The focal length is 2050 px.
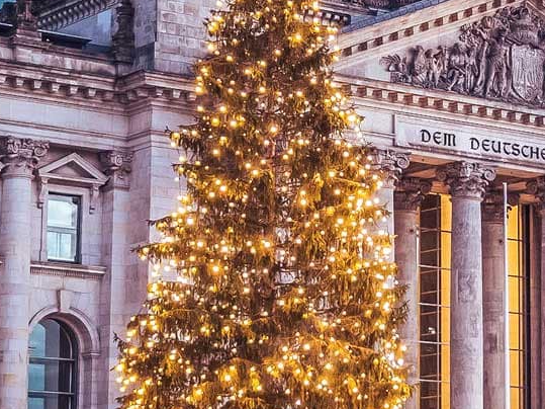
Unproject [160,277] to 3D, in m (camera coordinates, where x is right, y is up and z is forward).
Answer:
(-3.27, -2.14, 60.03)

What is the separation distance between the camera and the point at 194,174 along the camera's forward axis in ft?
140

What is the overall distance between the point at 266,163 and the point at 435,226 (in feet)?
92.8

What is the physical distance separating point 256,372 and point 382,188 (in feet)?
76.2

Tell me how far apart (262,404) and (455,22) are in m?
28.1

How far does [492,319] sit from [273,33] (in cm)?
2804

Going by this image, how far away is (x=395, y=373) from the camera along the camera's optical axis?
138 feet

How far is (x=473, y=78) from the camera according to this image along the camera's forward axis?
219 ft

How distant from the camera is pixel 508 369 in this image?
187 feet

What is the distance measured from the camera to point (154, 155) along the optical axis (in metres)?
61.5

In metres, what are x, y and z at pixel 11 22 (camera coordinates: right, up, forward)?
(-8.66, 6.03, 68.34)

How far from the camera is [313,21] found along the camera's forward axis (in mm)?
43790

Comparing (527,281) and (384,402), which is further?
(527,281)

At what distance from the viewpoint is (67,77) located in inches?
2404

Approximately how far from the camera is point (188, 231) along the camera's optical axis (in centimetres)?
4227

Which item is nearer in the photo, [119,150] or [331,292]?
[331,292]

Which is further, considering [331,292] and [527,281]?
[527,281]

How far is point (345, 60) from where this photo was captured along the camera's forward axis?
6375 cm

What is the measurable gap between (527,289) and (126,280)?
657 inches

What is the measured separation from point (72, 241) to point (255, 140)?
68.2 feet

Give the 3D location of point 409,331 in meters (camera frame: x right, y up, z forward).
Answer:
(4.45, -4.14, 66.89)
